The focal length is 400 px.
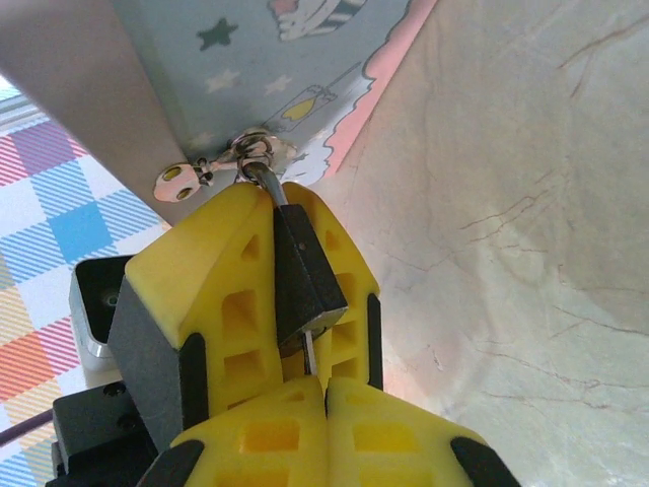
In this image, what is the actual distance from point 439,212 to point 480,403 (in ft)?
0.270

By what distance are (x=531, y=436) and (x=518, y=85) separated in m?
0.110

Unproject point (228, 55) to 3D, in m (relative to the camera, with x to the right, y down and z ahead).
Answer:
(-0.017, -0.035, 0.072)

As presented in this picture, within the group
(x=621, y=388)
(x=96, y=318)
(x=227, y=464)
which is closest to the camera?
(x=227, y=464)

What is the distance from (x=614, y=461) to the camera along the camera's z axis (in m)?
0.094

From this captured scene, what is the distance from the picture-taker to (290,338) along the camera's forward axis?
0.092 m

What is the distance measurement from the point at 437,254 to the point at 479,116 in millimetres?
56

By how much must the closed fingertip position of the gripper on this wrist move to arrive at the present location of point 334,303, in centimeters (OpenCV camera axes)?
(0.2, -2.3, -0.8)

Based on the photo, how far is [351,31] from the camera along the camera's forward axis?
82 mm

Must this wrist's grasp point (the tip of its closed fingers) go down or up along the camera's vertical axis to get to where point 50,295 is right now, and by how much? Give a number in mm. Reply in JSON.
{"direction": "down", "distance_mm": 54}

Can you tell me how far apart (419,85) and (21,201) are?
82.5 cm

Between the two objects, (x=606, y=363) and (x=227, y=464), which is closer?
(x=227, y=464)

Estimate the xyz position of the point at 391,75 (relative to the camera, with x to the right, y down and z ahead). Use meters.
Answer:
(0.020, -0.047, 0.110)

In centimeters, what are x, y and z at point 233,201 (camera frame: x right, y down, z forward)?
(-2.0, -1.0, 9.3)

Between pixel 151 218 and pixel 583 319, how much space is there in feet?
2.464

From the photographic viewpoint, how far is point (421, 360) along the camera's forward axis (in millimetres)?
197

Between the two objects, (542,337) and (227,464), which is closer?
(227,464)

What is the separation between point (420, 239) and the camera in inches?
5.49

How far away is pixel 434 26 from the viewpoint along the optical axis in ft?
0.284

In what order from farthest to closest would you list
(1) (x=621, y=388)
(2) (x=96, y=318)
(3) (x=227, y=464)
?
(2) (x=96, y=318) → (1) (x=621, y=388) → (3) (x=227, y=464)

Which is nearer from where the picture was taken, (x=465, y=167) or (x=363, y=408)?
(x=363, y=408)

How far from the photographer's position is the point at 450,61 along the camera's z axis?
8.7 cm

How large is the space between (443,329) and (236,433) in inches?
4.25

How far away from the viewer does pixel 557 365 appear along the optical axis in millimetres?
98

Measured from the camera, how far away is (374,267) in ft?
0.657

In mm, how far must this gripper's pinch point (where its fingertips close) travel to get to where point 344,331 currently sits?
22

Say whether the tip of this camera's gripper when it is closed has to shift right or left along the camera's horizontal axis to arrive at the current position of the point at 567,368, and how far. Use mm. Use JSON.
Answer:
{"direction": "right", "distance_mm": 58}
